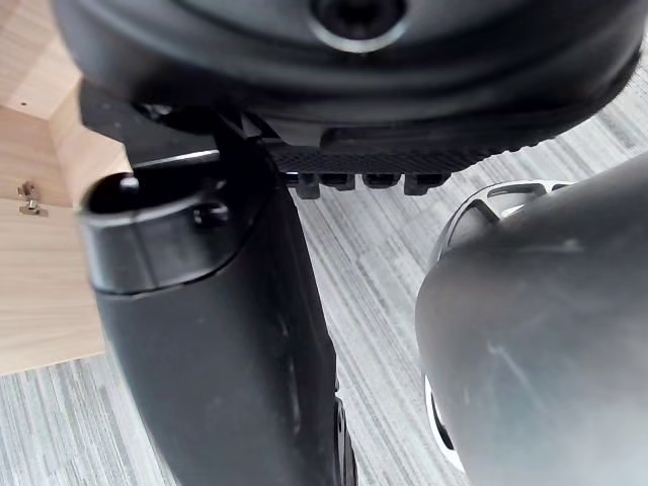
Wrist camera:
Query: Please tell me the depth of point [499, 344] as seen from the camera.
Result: About 4.7 inches
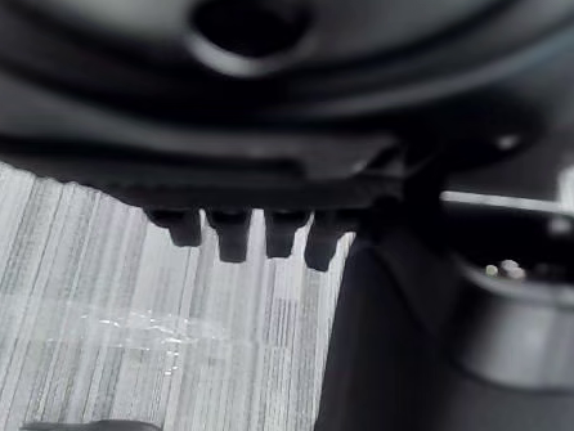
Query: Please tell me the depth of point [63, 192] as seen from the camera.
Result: About 21.5 inches
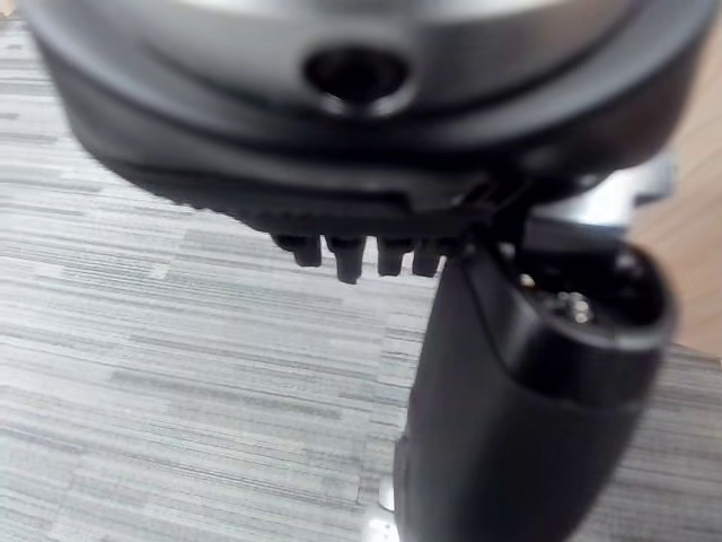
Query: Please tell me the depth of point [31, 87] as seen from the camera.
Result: About 34.4 inches
